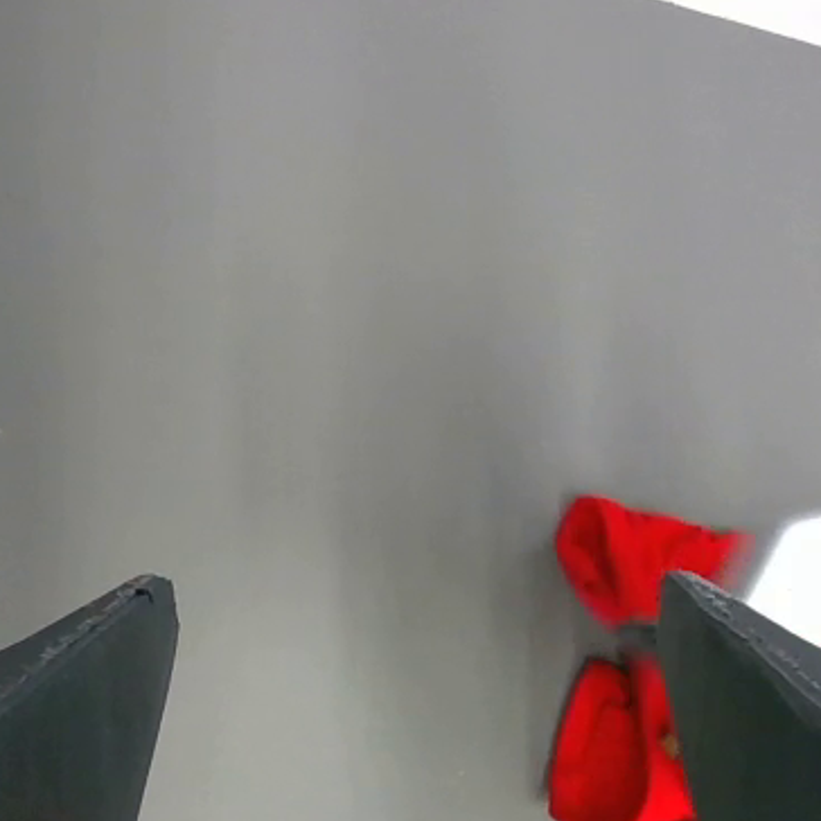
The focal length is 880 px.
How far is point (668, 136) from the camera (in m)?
0.513
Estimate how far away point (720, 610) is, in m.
0.123
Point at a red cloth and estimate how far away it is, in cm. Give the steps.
Location: (616, 553)
Opposite edges: (626, 621), (655, 514)
Size in the image = sqrt((655 - 626)^2 + (621 - 514)^2) = 111 px
True size ≈ 5.9 cm
Distance = focal length * true size / size in the image = 880 * 5.9 / 111 = 46.8 cm
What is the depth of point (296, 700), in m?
0.397
